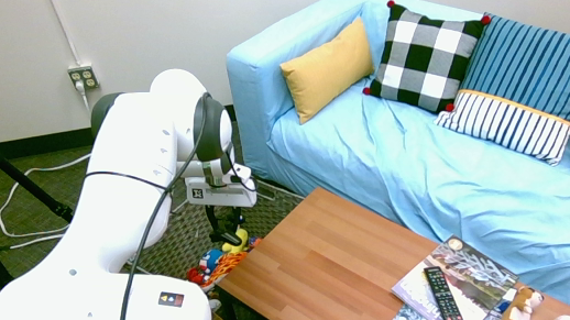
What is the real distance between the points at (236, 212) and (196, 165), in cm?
24.3
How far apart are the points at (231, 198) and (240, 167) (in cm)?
9.1
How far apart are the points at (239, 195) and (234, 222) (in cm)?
10.0
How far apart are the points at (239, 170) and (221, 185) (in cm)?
6.4
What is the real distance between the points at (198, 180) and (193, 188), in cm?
3.1
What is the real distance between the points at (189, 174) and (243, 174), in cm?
16.7
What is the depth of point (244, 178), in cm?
118.0
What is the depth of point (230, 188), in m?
1.218
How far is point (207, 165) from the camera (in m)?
1.058
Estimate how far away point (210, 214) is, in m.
1.277
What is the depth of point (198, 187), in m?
1.230
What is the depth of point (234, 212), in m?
1.261
